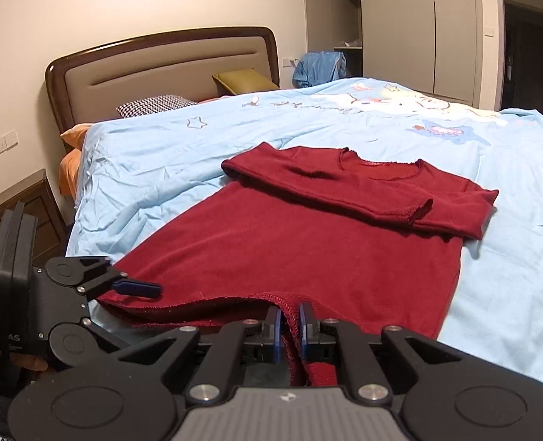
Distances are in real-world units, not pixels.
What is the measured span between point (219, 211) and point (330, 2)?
11.625 ft

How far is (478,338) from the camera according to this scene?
199mm

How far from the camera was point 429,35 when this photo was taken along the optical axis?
2.085m

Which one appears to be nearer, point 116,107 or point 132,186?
point 132,186

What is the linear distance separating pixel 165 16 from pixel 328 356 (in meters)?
2.355

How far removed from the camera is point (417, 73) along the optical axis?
239.1 centimetres

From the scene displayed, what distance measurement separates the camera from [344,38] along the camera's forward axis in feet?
9.954

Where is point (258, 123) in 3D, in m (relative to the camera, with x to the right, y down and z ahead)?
(-0.048, -0.330, 0.940)

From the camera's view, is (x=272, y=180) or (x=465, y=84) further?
(x=465, y=84)

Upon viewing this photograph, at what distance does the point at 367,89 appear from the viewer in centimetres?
152.3

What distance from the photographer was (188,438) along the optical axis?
39 millimetres

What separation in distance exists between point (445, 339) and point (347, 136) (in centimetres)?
64.1

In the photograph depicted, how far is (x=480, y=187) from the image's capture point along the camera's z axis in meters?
0.408

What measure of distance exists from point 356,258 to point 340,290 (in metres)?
0.053

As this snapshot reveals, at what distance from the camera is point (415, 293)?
0.839 feet

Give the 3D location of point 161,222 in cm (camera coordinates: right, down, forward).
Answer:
(-18.0, 0.2, 44.5)

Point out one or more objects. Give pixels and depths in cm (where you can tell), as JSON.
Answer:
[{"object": "dark doorway", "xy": [526, 52]}, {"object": "light blue bedspread", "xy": [519, 211], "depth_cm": 36.2}, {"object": "brown padded headboard", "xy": [162, 72], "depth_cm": 163.8}, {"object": "nightstand", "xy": [18, 203]}]

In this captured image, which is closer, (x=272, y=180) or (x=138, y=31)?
(x=272, y=180)
